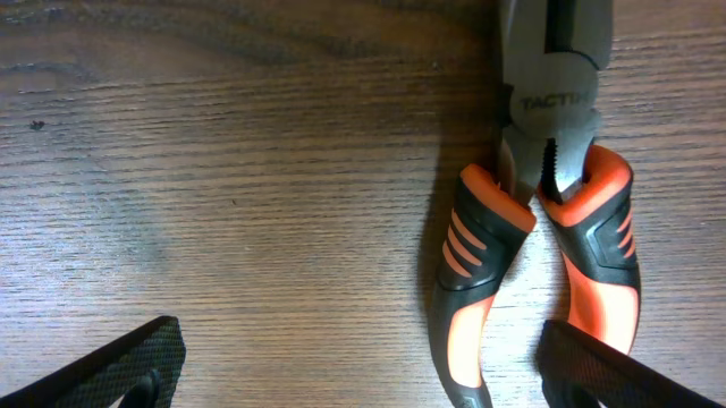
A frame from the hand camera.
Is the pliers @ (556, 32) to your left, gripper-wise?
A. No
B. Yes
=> A
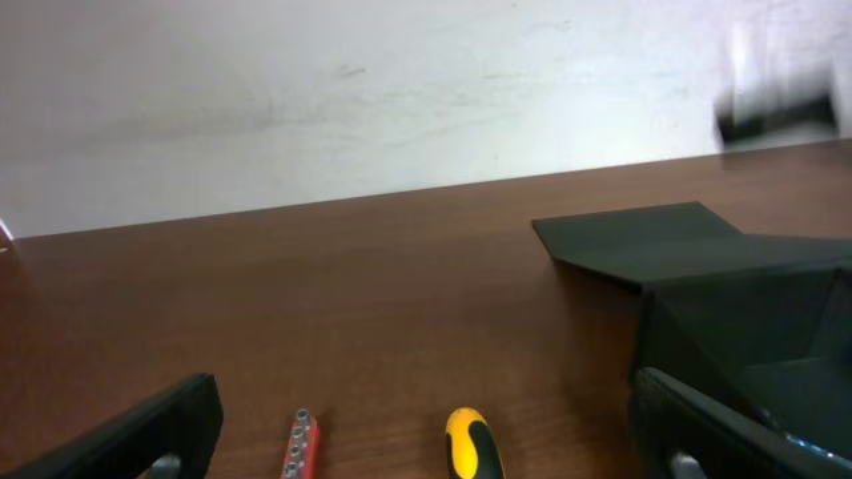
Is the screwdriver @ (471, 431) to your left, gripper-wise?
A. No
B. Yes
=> A
